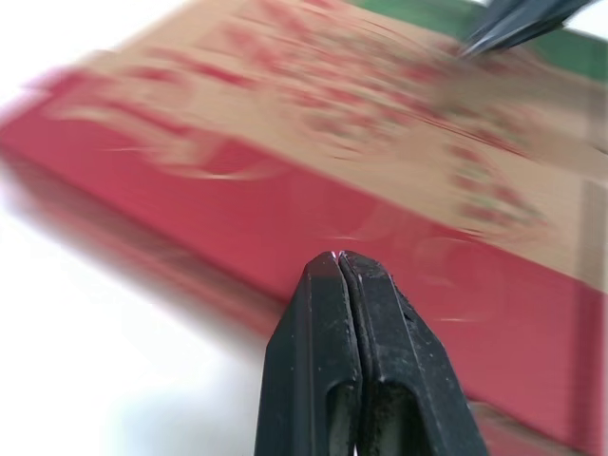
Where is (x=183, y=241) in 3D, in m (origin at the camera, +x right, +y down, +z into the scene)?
(-0.036, 0.004, 0.112)

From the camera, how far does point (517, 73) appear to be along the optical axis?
0.171 m

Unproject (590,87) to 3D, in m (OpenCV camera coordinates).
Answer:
(0.131, -0.065, 0.170)

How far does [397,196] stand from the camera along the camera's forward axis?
4.97 inches

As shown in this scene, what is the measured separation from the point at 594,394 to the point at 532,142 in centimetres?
9.6

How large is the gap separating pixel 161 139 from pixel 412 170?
9.0 cm

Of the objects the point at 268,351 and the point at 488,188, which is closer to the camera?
the point at 268,351

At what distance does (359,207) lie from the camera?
0.123m

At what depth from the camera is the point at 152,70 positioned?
0.503ft

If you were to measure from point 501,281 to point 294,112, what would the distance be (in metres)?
0.095

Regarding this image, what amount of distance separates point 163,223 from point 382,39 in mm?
138

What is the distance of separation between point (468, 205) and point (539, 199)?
0.027 metres

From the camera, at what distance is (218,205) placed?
11.7cm

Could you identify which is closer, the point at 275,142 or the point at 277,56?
the point at 275,142

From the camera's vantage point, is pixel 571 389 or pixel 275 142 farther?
pixel 275 142

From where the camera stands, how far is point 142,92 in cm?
14.5

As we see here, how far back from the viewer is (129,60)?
15.4 cm

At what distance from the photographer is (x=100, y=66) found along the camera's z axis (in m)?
0.149

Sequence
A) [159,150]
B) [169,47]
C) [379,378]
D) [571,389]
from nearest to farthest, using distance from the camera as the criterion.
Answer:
[379,378]
[571,389]
[159,150]
[169,47]

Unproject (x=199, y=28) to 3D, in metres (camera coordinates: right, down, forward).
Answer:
(-0.049, -0.094, 0.174)

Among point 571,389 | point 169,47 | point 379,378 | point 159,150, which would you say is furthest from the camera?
point 169,47

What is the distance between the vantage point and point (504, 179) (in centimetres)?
13.5
